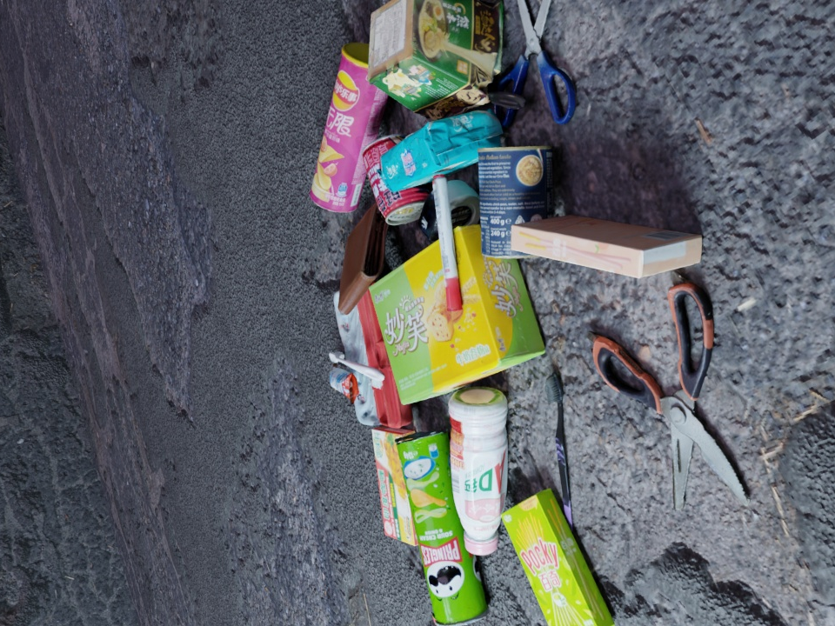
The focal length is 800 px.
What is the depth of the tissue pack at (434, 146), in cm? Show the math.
Edge pixels: (381, 173), (500, 122)
Real size parallel to the image plane ≈ 14.2 cm
Size in the image = √((500 - 381)² + (173 - 122)²) = 129 px
Distance = focal length · real size / size in the image = 800 · 14.2 / 129 = 88.1 cm
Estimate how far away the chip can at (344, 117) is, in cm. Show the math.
Edge pixels: (367, 44), (331, 210)
Real size parallel to the image plane ≈ 22.1 cm
Size in the image = √((367 - 331)² + (210 - 44)²) = 170 px
Distance = focal length · real size / size in the image = 800 · 22.1 / 170 = 104.0 cm
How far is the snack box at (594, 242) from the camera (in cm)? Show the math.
Edge pixels: (511, 231), (700, 261)
Real size parallel to the image plane ≈ 17.4 cm
Size in the image = √((700 - 511)² + (261 - 231)²) = 191 px
Distance = focal length · real size / size in the image = 800 · 17.4 / 191 = 72.9 cm
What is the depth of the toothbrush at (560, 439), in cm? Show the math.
Edge pixels: (550, 372), (572, 526)
Real size parallel to the image plane ≈ 16.7 cm
Size in the image = √((572 - 550)² + (526 - 372)²) = 156 px
Distance = focal length · real size / size in the image = 800 · 16.7 / 156 = 85.6 cm
